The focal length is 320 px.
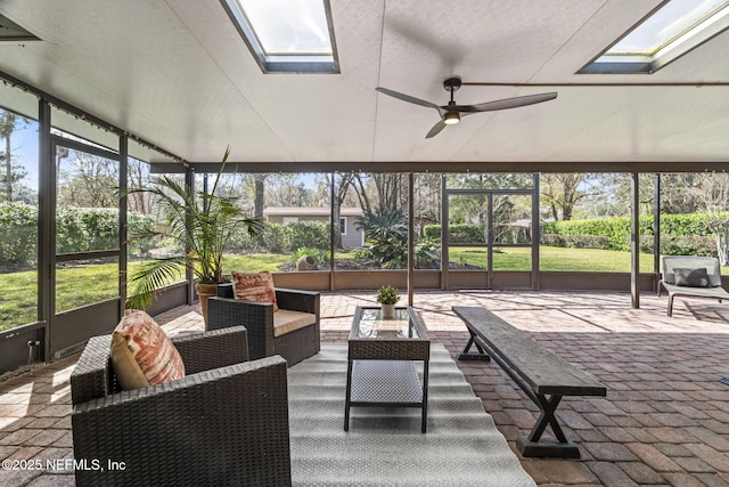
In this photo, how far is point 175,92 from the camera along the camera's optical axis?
286 centimetres

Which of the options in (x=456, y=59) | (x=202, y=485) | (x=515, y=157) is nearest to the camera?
(x=202, y=485)

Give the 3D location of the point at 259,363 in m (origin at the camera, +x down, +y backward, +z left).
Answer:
(0.55, -1.48, 0.49)

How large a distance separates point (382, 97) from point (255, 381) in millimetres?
2541

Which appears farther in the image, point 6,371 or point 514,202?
point 514,202

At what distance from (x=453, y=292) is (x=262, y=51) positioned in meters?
5.48

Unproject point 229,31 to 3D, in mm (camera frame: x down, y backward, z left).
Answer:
(-1307, -1978, 832)

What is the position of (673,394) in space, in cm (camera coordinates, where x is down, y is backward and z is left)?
(116, -247, -238)

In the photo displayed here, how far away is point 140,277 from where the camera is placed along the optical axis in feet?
10.3

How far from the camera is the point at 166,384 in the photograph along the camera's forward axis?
128 centimetres

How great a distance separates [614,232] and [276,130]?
7177mm

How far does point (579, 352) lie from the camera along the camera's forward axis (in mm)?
3262

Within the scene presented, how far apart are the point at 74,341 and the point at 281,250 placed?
4.04 metres

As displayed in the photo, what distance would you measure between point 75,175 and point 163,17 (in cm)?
247

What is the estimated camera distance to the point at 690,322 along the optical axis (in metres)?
4.39

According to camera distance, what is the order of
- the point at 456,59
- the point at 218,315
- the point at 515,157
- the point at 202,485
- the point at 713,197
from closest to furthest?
1. the point at 202,485
2. the point at 456,59
3. the point at 218,315
4. the point at 515,157
5. the point at 713,197

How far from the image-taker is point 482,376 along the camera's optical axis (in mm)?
2729

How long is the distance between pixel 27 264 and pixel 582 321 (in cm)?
626

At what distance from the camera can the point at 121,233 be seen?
3910 millimetres

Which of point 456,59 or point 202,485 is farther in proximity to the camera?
point 456,59

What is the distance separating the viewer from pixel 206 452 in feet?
4.22

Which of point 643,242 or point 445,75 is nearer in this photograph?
point 445,75

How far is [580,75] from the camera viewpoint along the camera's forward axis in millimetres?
2564
